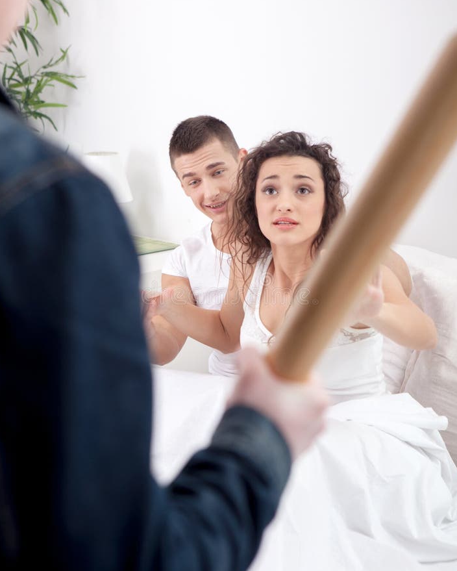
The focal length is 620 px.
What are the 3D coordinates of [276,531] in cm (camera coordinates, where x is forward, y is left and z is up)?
(99, -8, -39)

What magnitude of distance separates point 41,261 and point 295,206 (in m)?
1.23

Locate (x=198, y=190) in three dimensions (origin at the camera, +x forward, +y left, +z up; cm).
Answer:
(193, 9, 30)

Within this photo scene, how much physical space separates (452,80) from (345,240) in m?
0.09

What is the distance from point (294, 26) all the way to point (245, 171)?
0.71 m

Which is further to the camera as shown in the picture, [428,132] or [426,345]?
[426,345]

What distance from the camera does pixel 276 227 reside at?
1473mm

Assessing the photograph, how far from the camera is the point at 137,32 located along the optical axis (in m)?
2.63

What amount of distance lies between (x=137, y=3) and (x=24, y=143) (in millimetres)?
2601

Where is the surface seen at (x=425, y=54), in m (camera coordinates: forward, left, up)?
(1.69, -0.54, 0.63)

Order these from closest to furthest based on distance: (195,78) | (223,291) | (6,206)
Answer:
1. (6,206)
2. (223,291)
3. (195,78)

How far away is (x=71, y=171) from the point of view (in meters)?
0.27

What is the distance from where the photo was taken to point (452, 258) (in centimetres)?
161

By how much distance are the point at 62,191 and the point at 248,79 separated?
2039 millimetres

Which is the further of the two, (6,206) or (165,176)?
(165,176)

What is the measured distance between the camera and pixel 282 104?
81.2 inches

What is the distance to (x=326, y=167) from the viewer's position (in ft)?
4.89

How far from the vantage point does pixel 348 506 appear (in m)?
1.08

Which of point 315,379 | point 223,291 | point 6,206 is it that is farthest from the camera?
point 223,291

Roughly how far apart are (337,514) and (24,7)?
3.06 ft

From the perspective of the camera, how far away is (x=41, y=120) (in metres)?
3.03

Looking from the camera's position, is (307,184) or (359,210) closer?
(359,210)

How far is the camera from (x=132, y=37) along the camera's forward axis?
2.66m
